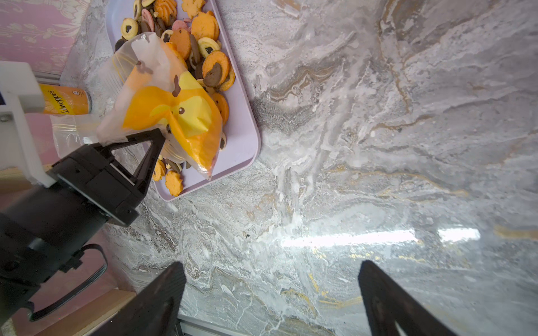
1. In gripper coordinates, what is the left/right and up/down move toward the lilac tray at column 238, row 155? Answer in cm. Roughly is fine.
left: 5 and down: 2
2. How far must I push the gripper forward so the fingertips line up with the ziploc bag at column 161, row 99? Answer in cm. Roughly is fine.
15
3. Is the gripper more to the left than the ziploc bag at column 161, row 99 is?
no
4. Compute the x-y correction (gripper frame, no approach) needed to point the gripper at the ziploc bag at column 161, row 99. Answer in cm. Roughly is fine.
left: 12 and up: 6
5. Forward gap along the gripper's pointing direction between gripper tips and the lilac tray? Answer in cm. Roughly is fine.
18
